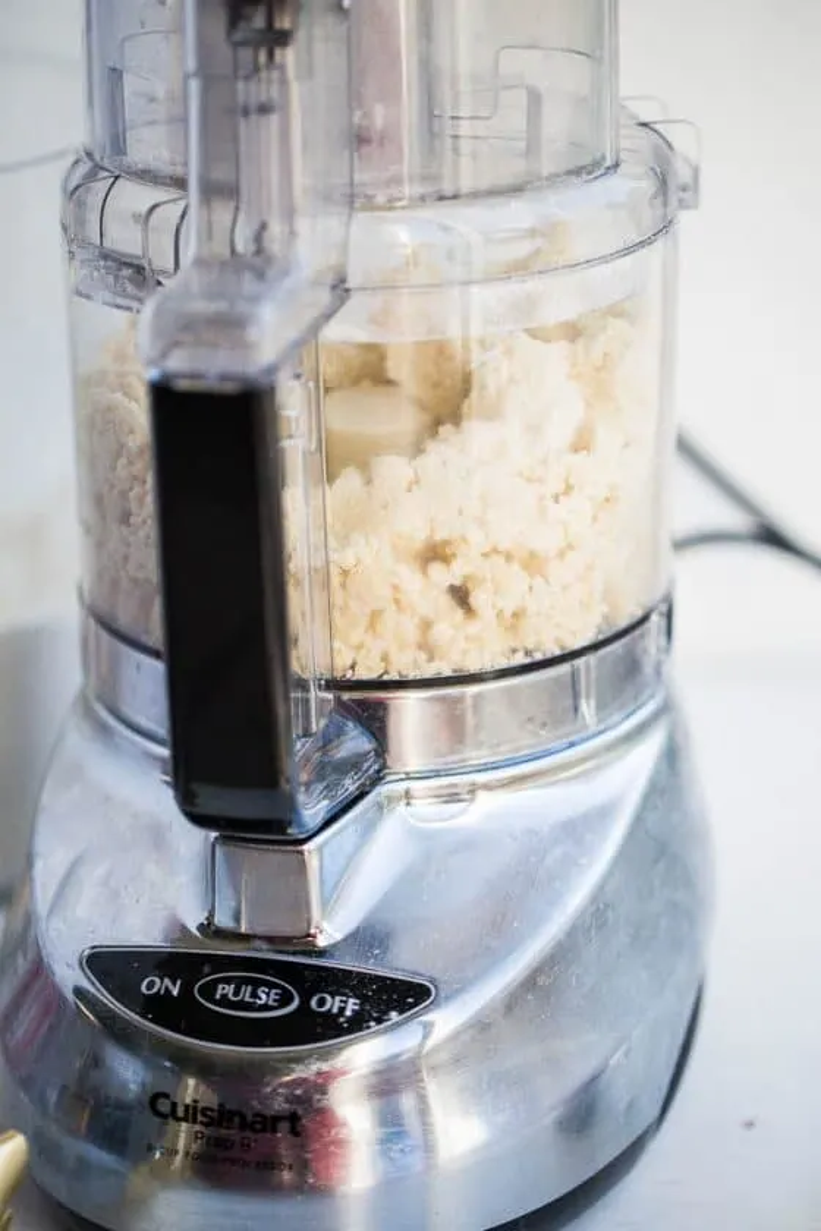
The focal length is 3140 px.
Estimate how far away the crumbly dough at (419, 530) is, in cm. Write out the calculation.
Opposite edges: (89, 505), (658, 486)
Actual span ≈ 14.8 cm
Apparent span = √((658 − 89)² + (505 − 486)²) = 569 px
Distance from the camera = focal length × actual span ÷ apparent span = 3140 × 14.8 ÷ 569 = 81.7 cm
